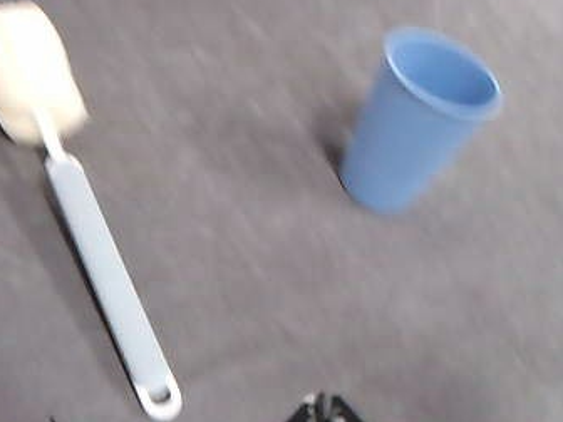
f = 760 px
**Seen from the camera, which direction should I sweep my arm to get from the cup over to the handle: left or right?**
left

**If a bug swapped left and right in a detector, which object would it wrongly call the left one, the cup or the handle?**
the cup

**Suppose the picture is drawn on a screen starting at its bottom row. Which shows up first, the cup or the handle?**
the handle

